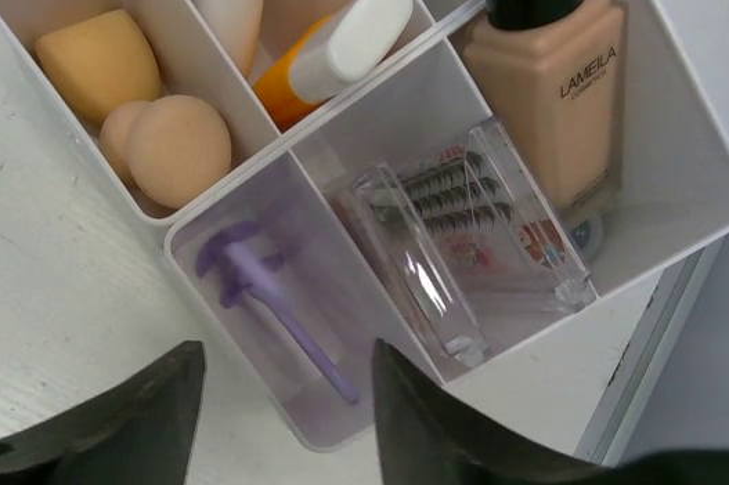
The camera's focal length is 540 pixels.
Operator: how much left or right till im lined up with the white cap at 329,53
Robot: right by 1.1 centimeters
Operator: Which way to the beige dark-capped bottle at 551,80 from the tool tip, left or right?
(A) left
(B) right
Robot: B
Operator: What is the forward (approach-axis) distance from the jaw tips to the beige dark-capped bottle at 551,80?
(A) 8.6 centimeters
(B) 26.9 centimeters
(C) 15.3 centimeters
(D) 4.9 centimeters
Robot: D
Operator: From the fingertips, how far forward (along the gripper axis) is the white cap at 329,53?
(A) 5.8 centimeters
(B) 22.4 centimeters
(C) 9.1 centimeters
(D) 14.3 centimeters
Robot: A
